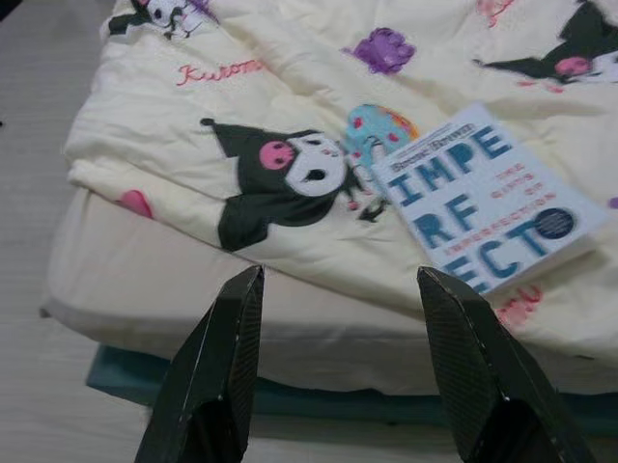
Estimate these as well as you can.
Q1. Estimate the extra distance from the camera to the spot at <135, 128> compared with the spot at <223, 360>. (in m) No need to be exact.
A1. 0.44

Q2. What distance is the spot at <466, 268> from the camera at? (in m) No need to be exact.
A2. 0.37

Q3. Quick one: depth of the white book @ <487, 198>? (in m) No need to be exact.
A3. 0.39

Q4. How far is the spot at <272, 313> from where the picture was taken? (in m) No need to be exact.
A4. 0.42

Q5. From the camera, how far is the spot at <516, 102>? (in m) No need to be exact.
A5. 0.47

Q6. Which one is less deep in the scene, the spot at <471, 183> or the spot at <116, 256>?
A6. spot at <471, 183>

